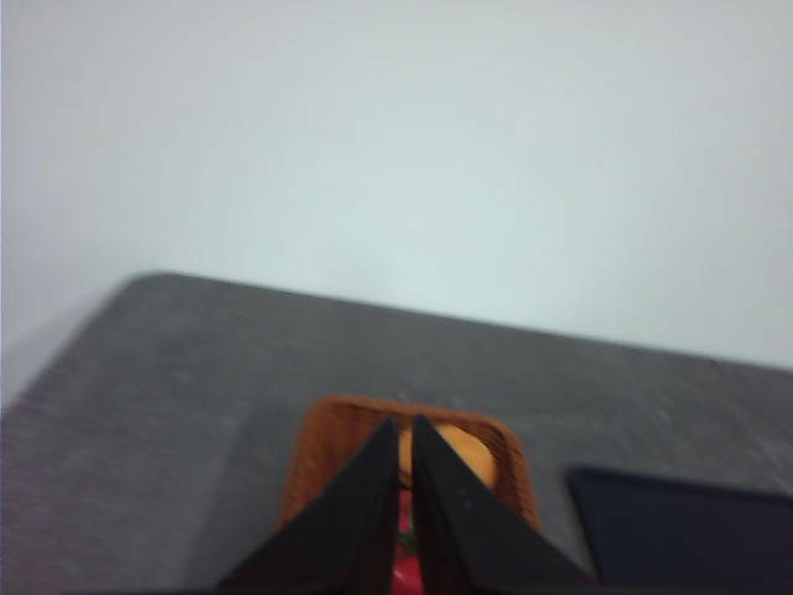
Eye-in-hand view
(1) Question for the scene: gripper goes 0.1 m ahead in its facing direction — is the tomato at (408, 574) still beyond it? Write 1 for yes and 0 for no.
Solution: 1
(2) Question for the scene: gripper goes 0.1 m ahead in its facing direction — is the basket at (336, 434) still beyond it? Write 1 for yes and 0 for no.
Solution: 1
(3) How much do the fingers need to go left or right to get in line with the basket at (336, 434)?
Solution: Approximately 0.064 m left.
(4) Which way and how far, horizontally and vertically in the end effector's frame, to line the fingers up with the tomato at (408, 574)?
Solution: You'd move 0.001 m right and 0.224 m down.
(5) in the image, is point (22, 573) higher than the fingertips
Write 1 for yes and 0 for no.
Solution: 0.
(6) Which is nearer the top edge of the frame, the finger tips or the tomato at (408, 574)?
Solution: The finger tips are nearer the top of the frame than the tomato at (408, 574).
